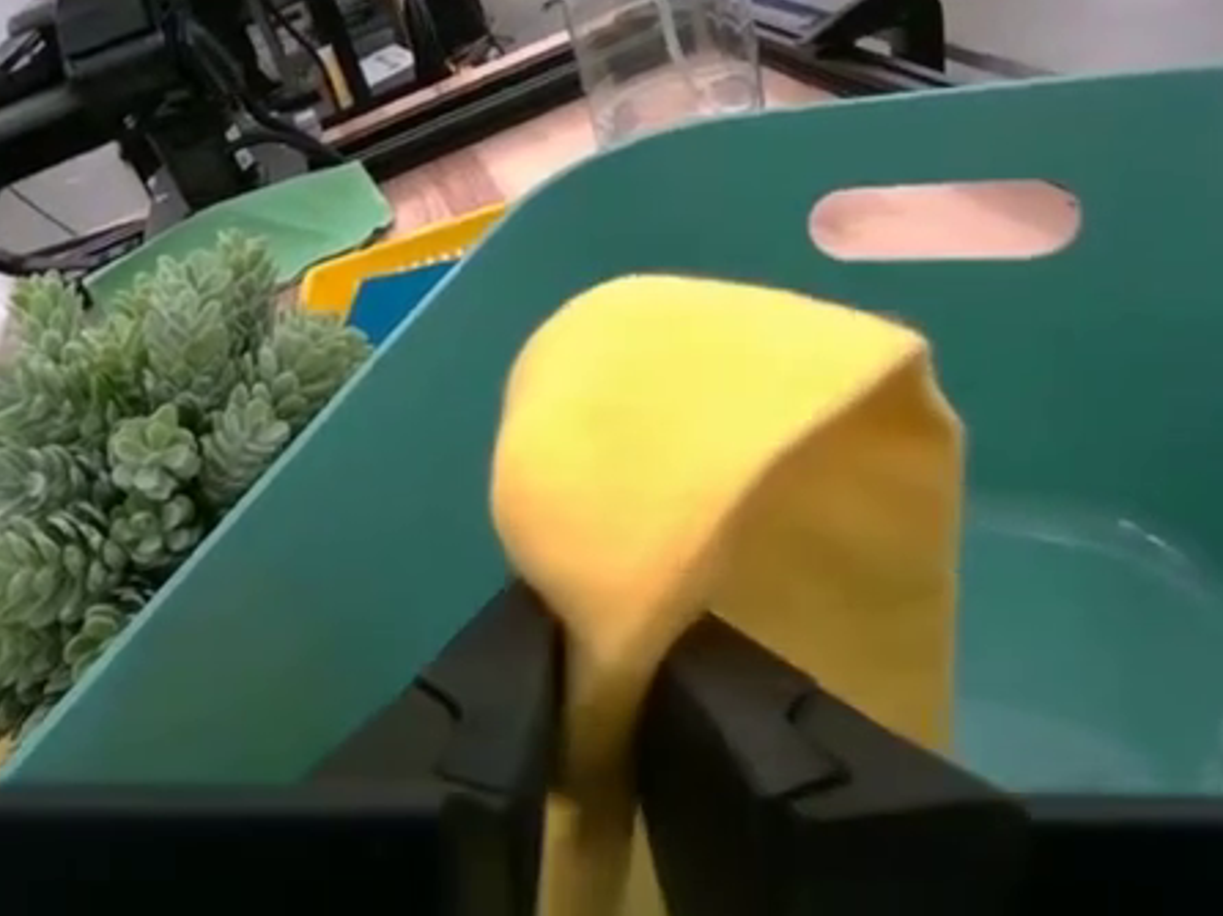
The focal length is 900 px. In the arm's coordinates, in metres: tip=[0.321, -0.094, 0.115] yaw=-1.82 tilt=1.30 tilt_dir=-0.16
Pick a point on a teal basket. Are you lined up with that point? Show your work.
Teal basket: at (1164, 429)
Spot straight below the gripper: (592, 610)
Gap right in the image ≈ 0.126 m
Gap up in the image ≈ 0.096 m
Image right, in the arm's axes = (cos(yaw), sin(yaw)) = (cos(-1.82), sin(-1.82)) = (-0.247, -0.969)
Image up, in the arm's axes = (-sin(yaw), cos(yaw)) = (0.969, -0.247)
Move = gap right × image right + gap up × image up = 0.126 × (-0.247, -0.969) + 0.096 × (0.969, -0.247) = (0.062, -0.146) m
Target = tip + move = (0.321, -0.094) + (0.062, -0.146) = (0.383, -0.240) m
Distance to move = √(0.062² + (-0.146)²) = 0.159 m
Lined up (within 0.02 m)? 0.159 ≥ 0.02, so no
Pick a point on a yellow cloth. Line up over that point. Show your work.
Yellow cloth: at (741, 481)
Spot straight below the gripper: (592, 610)
Gap right in the image ≈ 0.019 m
Gap up in the image ≈ -0.010 m (measured in the arm's xy plane; from this camera angle, the point appears above the landing spot)
Image right, in the arm's axes = (cos(yaw), sin(yaw)) = (cos(-1.82), sin(-1.82)) = (-0.247, -0.969)
Image up, in the arm's axes = (-sin(yaw), cos(yaw)) = (0.969, -0.247)
Move = gap right × image right + gap up × image up = 0.019 × (-0.247, -0.969) + (-0.010) × (0.969, -0.247) = (-0.014, -0.016) m
Target = tip + move = (0.321, -0.094) + (-0.014, -0.016) = (0.307, -0.110) m
Distance to move = √((-0.014)² + (-0.016)²) = 0.021 m
Lined up before moving (within 0.02 m)? 0.021 ≥ 0.02, so no
